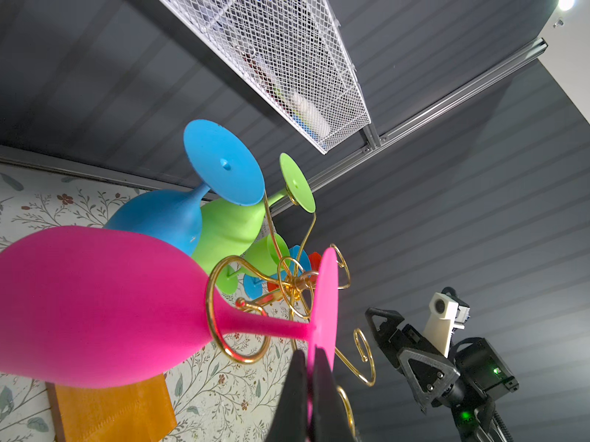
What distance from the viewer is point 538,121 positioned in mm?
651

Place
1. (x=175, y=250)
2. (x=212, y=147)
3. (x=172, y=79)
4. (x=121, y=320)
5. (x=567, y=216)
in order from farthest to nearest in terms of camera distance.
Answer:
(x=567, y=216)
(x=172, y=79)
(x=212, y=147)
(x=175, y=250)
(x=121, y=320)

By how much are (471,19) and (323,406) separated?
70.4 centimetres

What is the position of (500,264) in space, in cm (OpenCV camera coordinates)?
(58.0, 11.5, 66.8)

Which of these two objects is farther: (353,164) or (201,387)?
(353,164)

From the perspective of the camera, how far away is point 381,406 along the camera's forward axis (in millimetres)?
792

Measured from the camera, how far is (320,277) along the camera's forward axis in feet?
0.37

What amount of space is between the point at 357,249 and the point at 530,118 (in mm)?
604

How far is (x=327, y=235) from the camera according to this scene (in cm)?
91.4

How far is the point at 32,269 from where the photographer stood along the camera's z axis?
116 mm

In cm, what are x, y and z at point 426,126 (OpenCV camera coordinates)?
(42.7, -28.7, 78.4)

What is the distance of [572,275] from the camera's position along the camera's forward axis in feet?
1.96

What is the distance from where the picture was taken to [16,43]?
29.0 centimetres

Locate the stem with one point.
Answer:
(259,325)

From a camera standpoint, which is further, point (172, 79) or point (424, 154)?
point (424, 154)

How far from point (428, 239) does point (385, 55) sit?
50.9cm

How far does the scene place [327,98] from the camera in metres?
0.38

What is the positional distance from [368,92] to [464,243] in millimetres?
494
